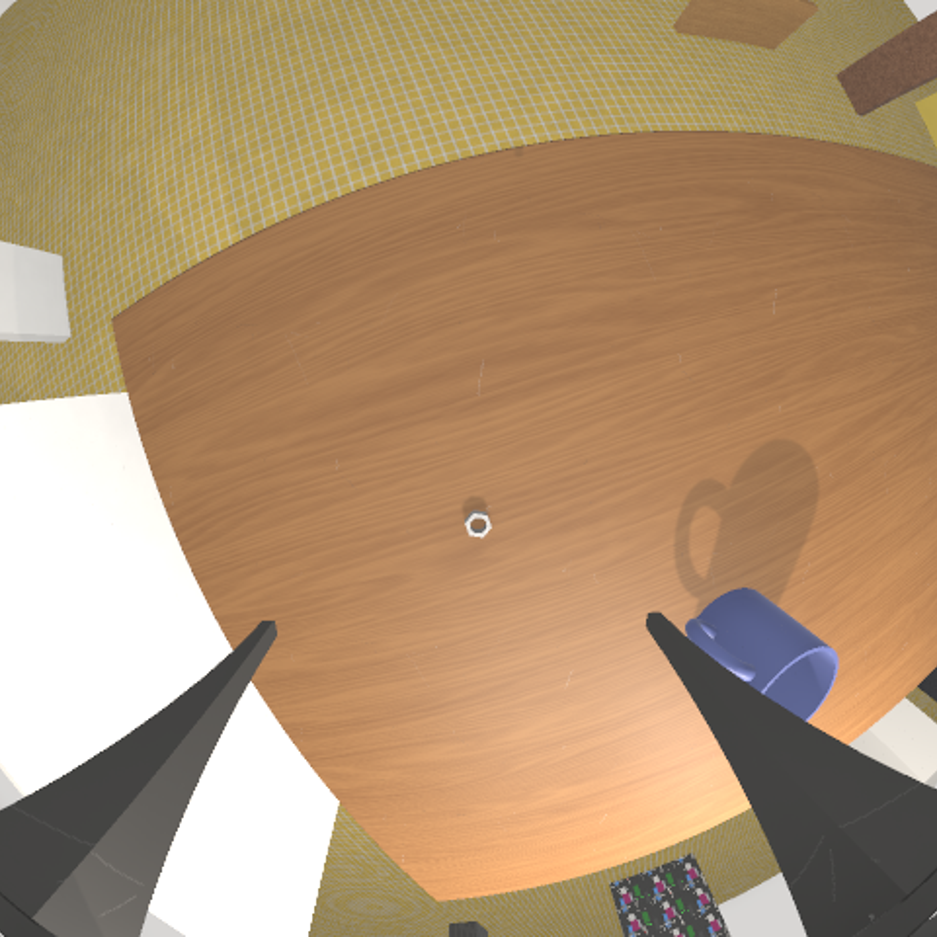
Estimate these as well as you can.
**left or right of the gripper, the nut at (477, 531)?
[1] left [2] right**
[2] right

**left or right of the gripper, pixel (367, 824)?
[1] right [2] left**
[2] left

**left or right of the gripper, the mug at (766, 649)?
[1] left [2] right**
[2] right

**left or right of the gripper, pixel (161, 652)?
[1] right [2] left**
[2] left

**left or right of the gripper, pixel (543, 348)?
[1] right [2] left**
[1] right

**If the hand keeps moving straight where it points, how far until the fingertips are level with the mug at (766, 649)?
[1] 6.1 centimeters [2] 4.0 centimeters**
[1] 6.1 centimeters

